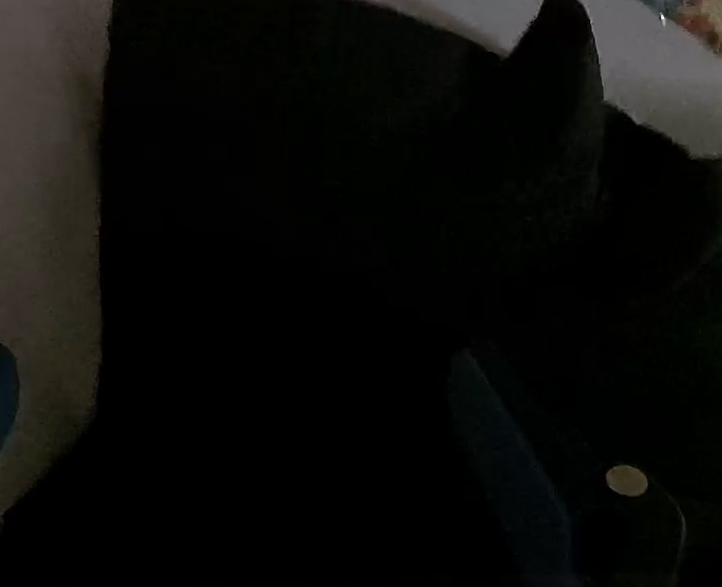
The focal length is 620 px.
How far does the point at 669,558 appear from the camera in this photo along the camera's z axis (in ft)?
0.222

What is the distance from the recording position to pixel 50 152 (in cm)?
19.3

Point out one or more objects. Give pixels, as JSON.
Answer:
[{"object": "black knit garment", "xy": [327, 227]}]

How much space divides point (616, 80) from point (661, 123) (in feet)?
0.258

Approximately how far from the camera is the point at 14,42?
20.1 cm

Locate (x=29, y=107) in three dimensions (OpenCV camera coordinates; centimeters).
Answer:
(-11.9, -6.5, 19.4)

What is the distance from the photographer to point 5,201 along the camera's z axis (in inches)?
6.90

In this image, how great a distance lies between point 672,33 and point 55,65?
1.663 feet

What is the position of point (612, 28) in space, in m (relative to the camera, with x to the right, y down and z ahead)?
(0.227, -0.212, 0.470)

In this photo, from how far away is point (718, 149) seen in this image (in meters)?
0.573

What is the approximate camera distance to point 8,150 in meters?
0.183

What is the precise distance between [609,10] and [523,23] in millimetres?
82

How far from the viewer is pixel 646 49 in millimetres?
486

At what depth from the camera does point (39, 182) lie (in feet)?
0.610
